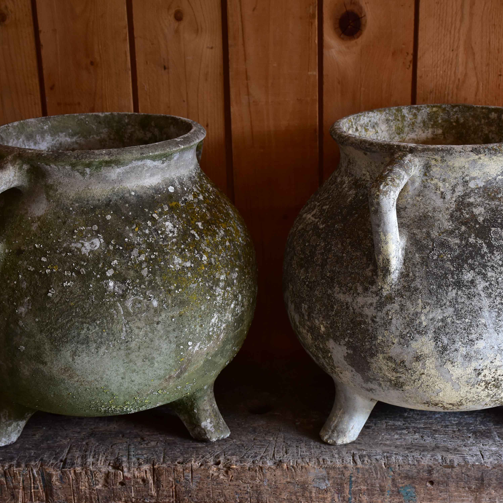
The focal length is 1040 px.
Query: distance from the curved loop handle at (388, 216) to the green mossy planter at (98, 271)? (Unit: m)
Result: ~0.36 meters
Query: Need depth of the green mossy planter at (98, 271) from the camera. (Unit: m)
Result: ~1.27 meters
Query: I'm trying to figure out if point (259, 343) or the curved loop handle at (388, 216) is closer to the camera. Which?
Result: the curved loop handle at (388, 216)
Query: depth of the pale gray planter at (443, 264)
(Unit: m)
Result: ~1.25 meters
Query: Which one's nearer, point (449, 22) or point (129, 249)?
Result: point (129, 249)
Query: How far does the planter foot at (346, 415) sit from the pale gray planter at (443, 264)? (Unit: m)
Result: ~0.27 meters
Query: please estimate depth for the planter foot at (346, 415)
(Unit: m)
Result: ~1.40 meters
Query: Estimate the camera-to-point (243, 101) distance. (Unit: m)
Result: ~1.55 meters
